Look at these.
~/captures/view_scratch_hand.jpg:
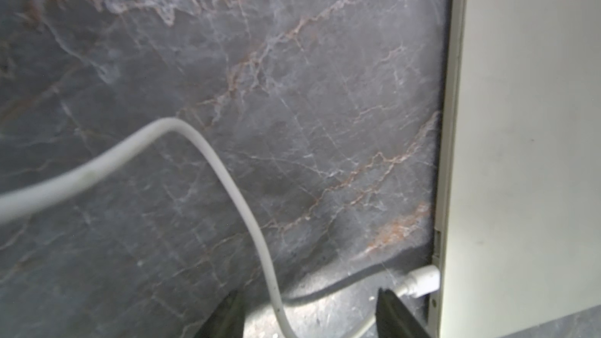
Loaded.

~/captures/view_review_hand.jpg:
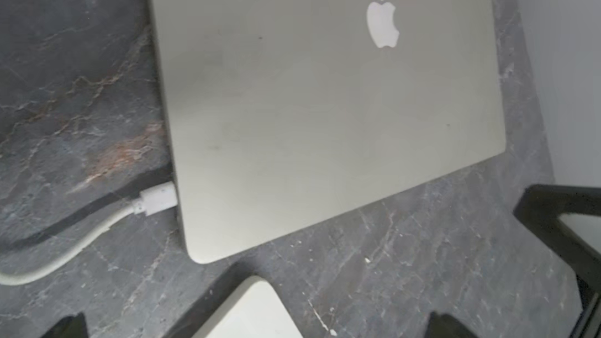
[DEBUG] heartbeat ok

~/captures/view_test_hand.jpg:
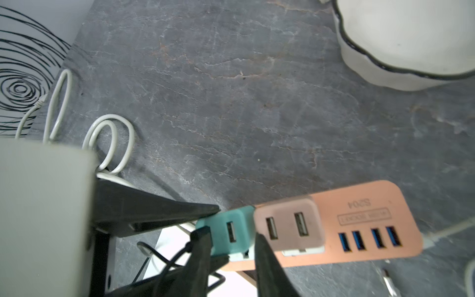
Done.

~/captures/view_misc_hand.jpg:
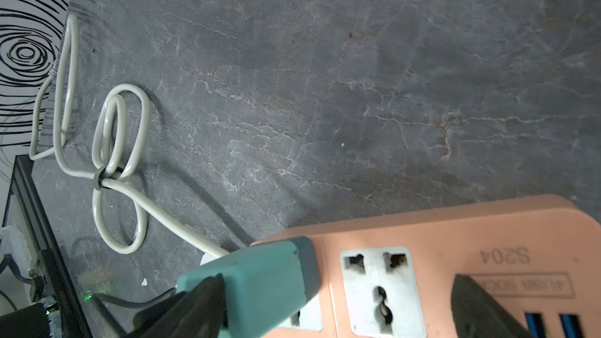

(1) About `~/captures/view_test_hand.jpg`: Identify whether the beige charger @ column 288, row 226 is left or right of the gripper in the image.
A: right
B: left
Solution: A
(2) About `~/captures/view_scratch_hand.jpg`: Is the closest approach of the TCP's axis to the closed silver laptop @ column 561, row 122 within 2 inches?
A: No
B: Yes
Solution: A
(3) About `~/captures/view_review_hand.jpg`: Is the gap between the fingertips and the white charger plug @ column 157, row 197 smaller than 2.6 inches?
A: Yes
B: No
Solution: B
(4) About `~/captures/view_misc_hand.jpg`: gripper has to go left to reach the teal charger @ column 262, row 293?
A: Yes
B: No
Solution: A
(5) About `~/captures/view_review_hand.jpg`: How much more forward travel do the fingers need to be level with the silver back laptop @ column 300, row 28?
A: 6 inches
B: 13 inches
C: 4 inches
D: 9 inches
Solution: A
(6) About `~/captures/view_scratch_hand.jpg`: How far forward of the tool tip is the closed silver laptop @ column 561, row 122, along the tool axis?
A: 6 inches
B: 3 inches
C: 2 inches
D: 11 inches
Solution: B
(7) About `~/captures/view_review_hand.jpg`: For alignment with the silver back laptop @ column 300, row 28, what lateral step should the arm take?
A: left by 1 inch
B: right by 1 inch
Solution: B
